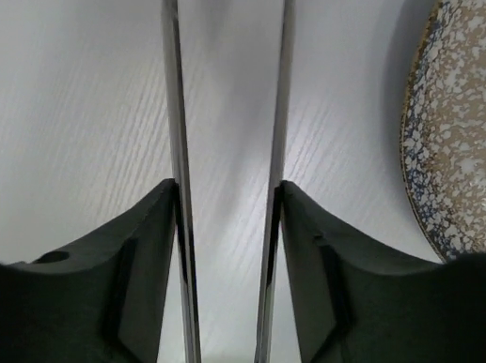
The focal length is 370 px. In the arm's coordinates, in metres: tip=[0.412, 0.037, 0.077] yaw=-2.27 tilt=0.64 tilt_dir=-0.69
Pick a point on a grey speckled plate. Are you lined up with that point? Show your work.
Grey speckled plate: pixel (478, 103)
Spot straight below the gripper: (232, 152)
Offset right in the picture ≈ 0.131 m
Offset up in the picture ≈ 0.032 m
Picture right, in the arm's axes = (cos(yaw), sin(yaw)) = (cos(-2.27), sin(-2.27)) = (-0.644, -0.765)
Picture up, in the arm's axes = (-sin(yaw), cos(yaw)) = (0.765, -0.644)
Move = offset right × picture right + offset up × picture up = 0.131 × (-0.644, -0.765) + 0.032 × (0.765, -0.644) = (-0.060, -0.121) m
Goal = tip + move = (0.412, 0.037) + (-0.060, -0.121) = (0.352, -0.084) m
Length of the move = √((-0.060)² + (-0.121)²) = 0.135 m
Lined up (within 0.02 m)? 0.135 ≥ 0.02, so no
